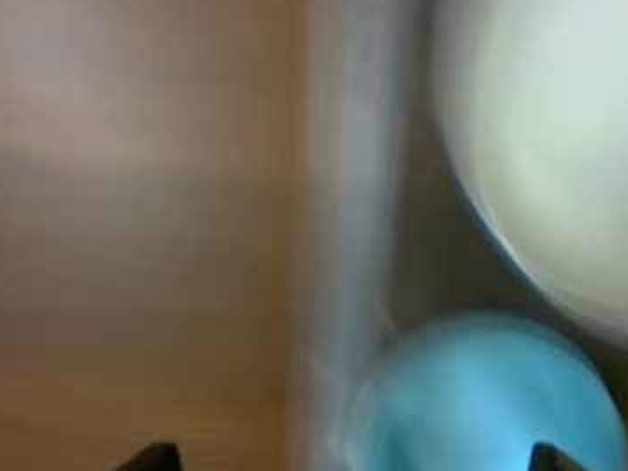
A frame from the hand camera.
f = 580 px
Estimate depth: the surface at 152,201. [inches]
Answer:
12.1 in
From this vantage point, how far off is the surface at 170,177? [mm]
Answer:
304 mm
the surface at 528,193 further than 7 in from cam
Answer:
yep
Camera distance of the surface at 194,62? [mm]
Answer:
296 mm
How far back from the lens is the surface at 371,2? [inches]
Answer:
11.1 in
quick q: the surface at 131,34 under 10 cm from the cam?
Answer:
nope
